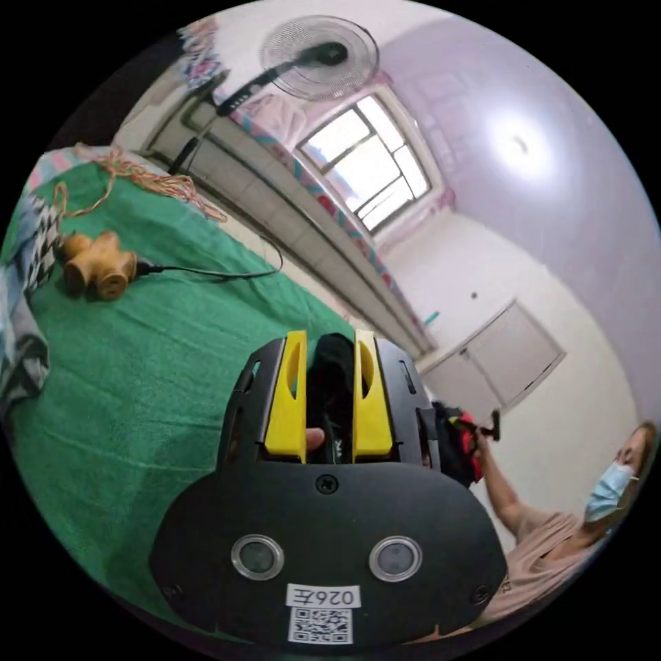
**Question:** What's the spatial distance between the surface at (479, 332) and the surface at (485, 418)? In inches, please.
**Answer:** 52.1 inches

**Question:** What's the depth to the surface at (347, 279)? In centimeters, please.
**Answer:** 162.0 centimeters

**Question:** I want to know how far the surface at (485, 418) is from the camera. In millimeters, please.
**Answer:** 2076 millimeters

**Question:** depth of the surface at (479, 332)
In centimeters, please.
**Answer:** 258.5 centimeters

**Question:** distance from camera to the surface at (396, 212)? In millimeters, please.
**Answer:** 3502 millimeters

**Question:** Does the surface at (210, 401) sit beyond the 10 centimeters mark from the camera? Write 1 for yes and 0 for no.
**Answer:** 1

